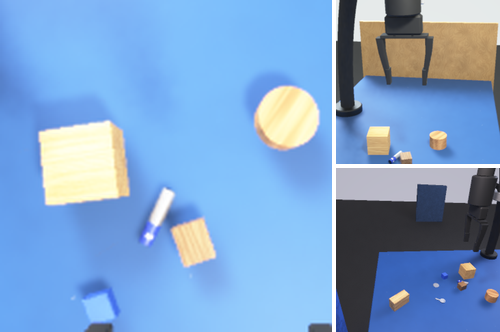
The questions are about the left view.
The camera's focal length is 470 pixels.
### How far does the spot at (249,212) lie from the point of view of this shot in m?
roughly 0.343m

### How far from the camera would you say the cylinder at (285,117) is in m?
roughly 0.315m

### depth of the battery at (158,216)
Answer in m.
roughly 0.338m

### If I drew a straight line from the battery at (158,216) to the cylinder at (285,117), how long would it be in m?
roughly 0.116m

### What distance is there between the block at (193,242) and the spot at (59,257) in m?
roughly 0.108m

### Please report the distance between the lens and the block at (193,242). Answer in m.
roughly 0.323m

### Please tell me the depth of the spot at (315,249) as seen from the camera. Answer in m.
roughly 0.338m

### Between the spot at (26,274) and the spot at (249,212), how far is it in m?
roughly 0.182m

